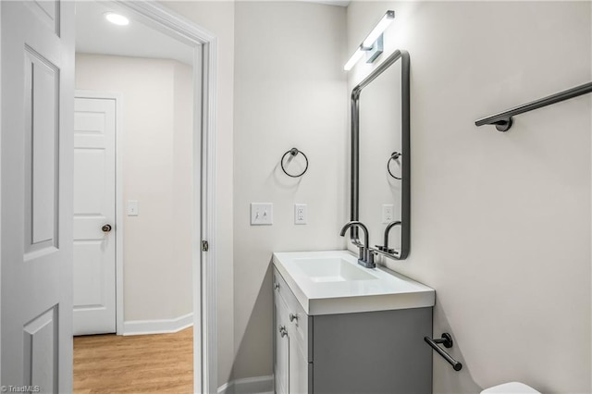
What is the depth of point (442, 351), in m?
1.17
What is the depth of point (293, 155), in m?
2.08
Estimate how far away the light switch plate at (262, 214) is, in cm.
205.5
